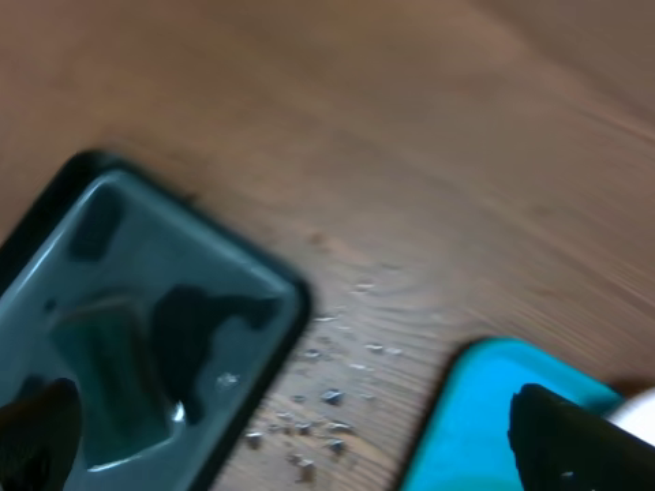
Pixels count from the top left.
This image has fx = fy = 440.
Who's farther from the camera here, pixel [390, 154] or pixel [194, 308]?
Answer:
Pixel [390, 154]
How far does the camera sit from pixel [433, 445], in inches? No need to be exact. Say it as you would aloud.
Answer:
Thirteen inches
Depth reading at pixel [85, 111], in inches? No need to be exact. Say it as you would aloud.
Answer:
Twelve inches
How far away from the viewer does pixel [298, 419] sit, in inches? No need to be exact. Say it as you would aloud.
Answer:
Twelve inches
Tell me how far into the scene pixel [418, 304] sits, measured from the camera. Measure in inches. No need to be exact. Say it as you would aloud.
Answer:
Fourteen inches
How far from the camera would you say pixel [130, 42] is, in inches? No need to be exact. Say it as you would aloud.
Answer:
Thirteen inches
